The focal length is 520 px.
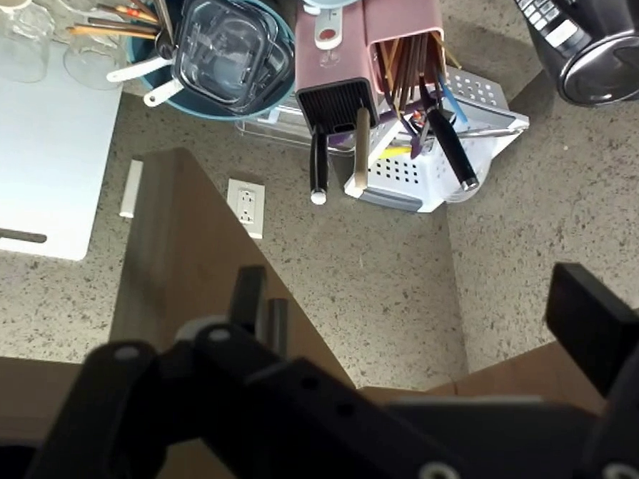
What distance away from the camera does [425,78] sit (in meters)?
0.720

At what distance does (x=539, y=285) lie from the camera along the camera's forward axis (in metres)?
0.869

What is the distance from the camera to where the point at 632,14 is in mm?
596

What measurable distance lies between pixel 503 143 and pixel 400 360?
1.413 feet

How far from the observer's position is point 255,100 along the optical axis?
840mm

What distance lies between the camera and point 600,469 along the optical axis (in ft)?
0.237

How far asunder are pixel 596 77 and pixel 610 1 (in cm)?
8.5

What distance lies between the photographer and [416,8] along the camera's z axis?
678mm

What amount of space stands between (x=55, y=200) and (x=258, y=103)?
34.9 cm

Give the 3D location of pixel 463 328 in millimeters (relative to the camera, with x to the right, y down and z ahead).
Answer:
(283, 174, 1034)

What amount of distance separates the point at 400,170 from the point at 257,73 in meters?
0.425

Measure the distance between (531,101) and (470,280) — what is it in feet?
1.158

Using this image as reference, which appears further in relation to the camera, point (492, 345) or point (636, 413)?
point (492, 345)

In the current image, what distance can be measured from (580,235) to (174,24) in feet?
2.216

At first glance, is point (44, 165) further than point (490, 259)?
No

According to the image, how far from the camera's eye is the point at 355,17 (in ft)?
2.301

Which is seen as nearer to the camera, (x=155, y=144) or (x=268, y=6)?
(x=268, y=6)

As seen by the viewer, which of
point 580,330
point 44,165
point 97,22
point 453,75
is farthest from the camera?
point 453,75

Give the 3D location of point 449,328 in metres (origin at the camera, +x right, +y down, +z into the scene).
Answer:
(0.253, 0.173, 1.026)

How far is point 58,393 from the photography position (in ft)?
1.505

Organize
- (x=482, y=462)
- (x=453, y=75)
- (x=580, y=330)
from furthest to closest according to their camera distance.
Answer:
1. (x=453, y=75)
2. (x=580, y=330)
3. (x=482, y=462)

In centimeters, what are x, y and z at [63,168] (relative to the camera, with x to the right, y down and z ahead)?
(-40.0, -11.1, 81.5)

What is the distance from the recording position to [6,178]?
2.560 feet
